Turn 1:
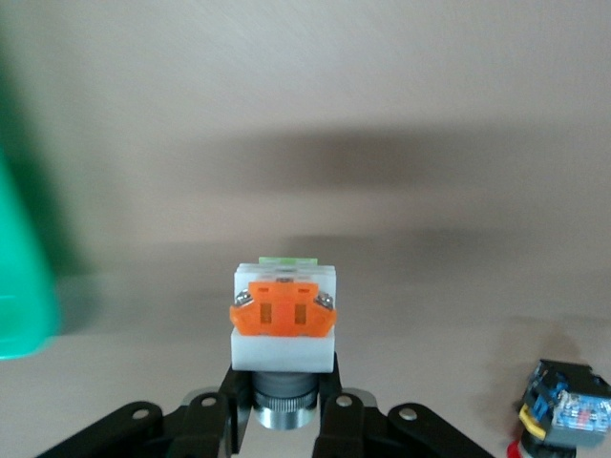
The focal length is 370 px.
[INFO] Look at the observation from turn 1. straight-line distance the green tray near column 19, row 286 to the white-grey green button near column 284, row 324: 15.3 cm
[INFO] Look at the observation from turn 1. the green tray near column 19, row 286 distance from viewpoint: 19.0 cm
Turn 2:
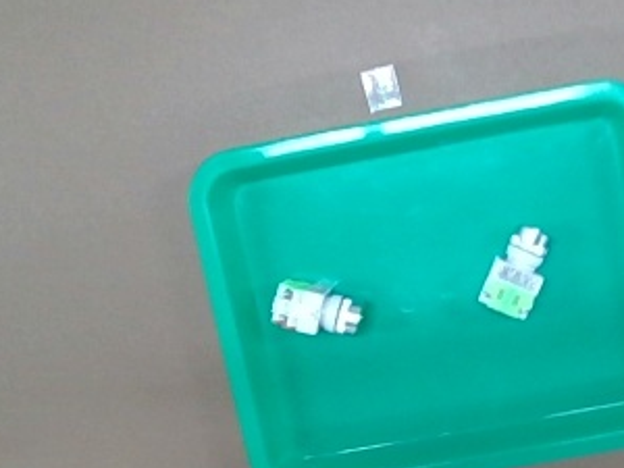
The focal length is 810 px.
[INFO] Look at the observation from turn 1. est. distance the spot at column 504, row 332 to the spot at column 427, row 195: 10.9 cm
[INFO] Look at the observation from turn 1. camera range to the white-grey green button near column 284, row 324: 13.0 cm
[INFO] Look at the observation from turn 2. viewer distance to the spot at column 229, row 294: 59.5 cm
